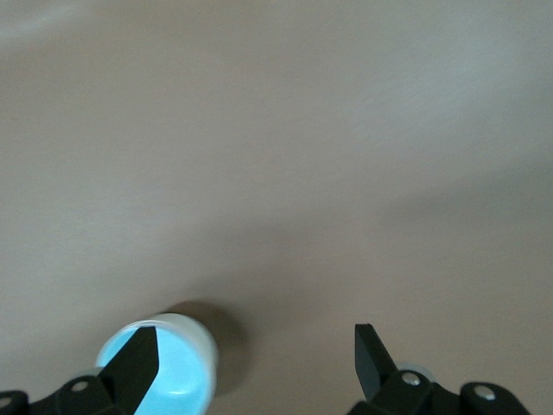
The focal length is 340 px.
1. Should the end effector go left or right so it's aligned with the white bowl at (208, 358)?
Confirmed: left.
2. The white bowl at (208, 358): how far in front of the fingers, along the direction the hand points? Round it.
0.16 m.
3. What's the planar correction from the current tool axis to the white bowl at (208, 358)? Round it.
It's 0.06 m to the left and 0.11 m down in the gripper's frame.
